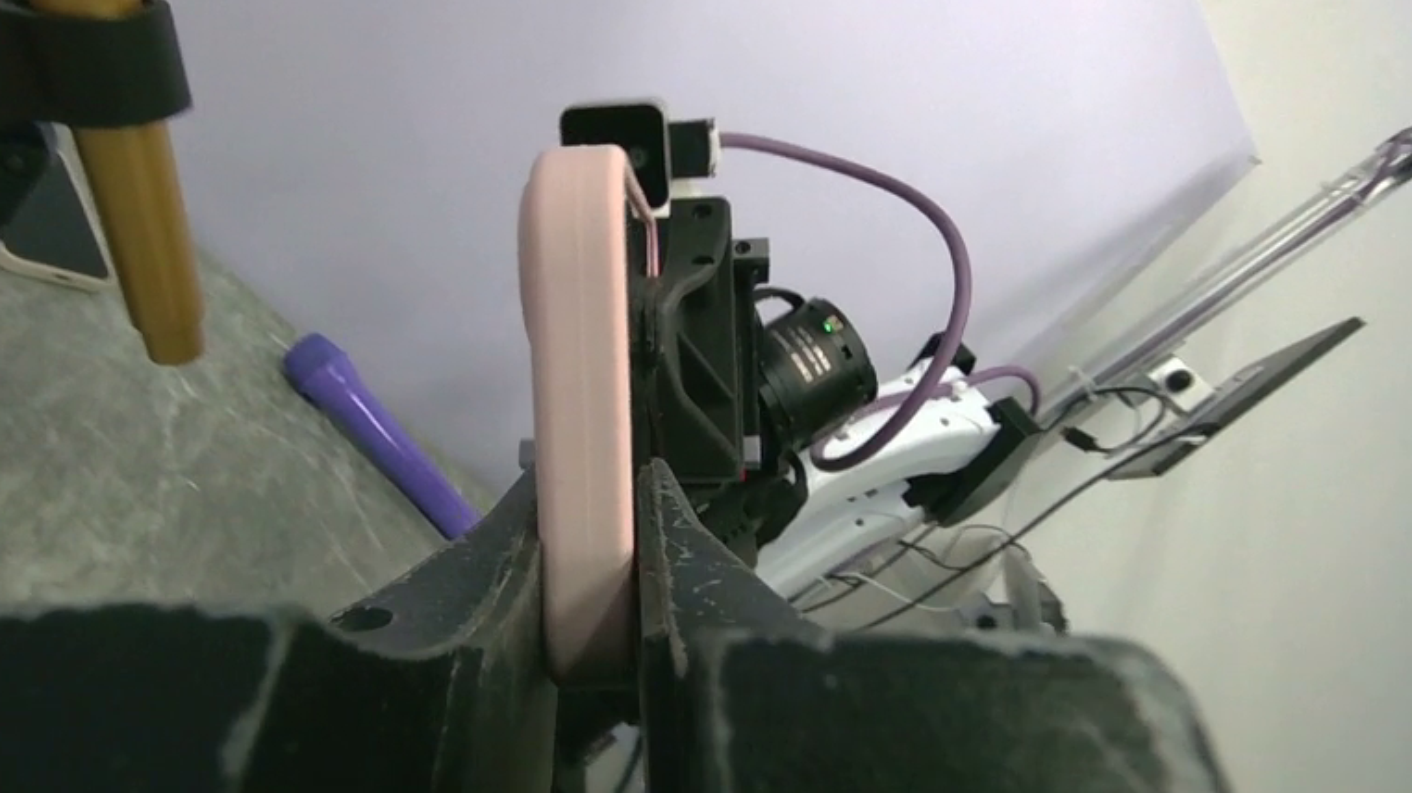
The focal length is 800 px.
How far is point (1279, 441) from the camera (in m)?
1.147
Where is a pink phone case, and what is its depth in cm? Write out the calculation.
Position in the image: (577, 193)
Endpoints: (578, 147), (578, 679)
Apparent size = 679 − 147 = 532 px
Physical size ≈ 6.8 cm
Distance from the camera = focal length × physical size ÷ apparent size = 800 × 6.8 ÷ 532 = 10.2 cm
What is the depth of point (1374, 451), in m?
1.170
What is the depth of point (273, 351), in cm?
69.2
